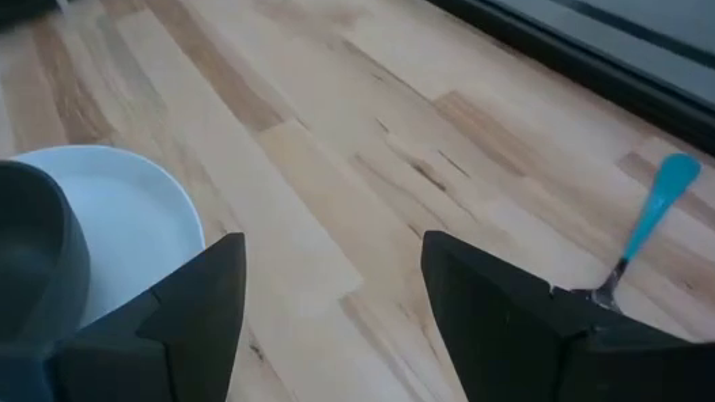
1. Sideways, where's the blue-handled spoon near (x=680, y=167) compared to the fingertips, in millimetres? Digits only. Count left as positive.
-228
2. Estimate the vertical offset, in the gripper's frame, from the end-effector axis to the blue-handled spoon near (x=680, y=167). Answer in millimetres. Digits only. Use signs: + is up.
-36
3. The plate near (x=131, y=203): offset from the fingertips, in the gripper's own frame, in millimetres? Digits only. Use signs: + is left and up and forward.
(+128, -76, +193)
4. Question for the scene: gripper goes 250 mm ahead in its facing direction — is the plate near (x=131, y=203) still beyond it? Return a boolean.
false
